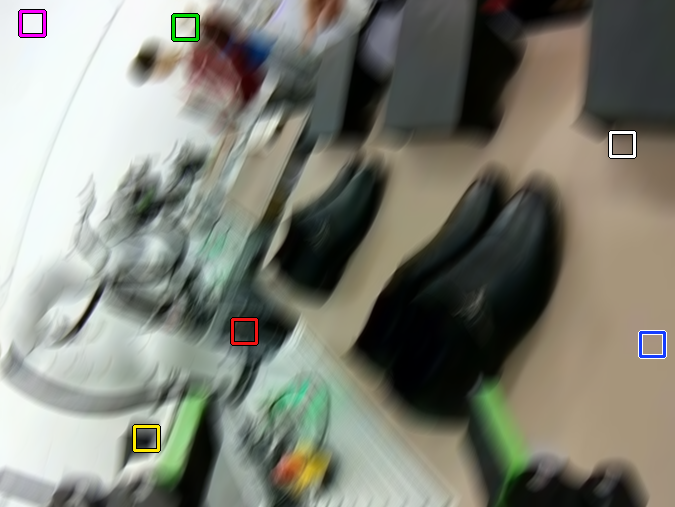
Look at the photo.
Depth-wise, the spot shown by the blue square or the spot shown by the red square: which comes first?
the spot shown by the blue square
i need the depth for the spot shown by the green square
approx. 4.01 m
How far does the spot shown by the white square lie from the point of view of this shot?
approx. 0.39 m
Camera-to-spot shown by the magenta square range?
approx. 3.28 m
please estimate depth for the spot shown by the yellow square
approx. 2.65 m
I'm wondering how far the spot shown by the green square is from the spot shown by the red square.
approx. 3.25 m
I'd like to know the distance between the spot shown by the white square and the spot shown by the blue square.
approx. 0.21 m
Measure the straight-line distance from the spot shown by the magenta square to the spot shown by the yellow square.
approx. 3.88 m
